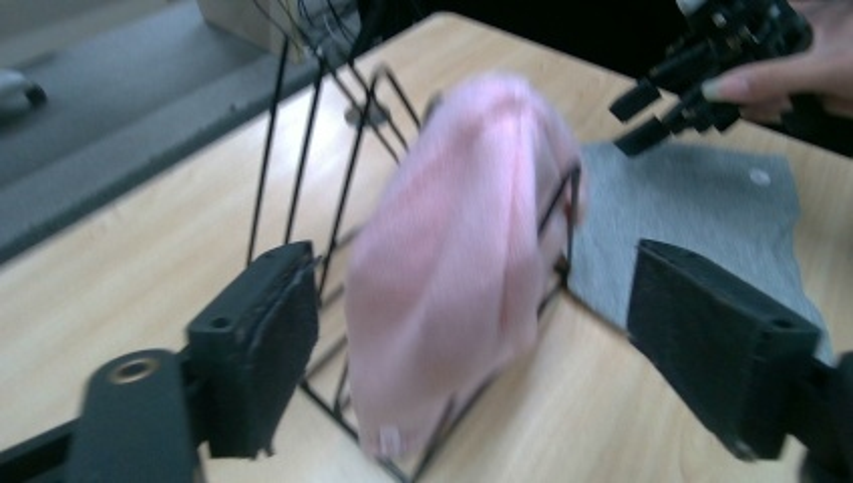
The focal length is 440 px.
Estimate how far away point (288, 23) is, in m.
1.530
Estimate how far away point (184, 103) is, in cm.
143.6
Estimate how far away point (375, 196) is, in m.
0.391
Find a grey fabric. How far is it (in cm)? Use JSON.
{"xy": [701, 198], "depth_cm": 39.4}
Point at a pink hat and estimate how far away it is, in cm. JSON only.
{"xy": [451, 258], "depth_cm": 14.9}
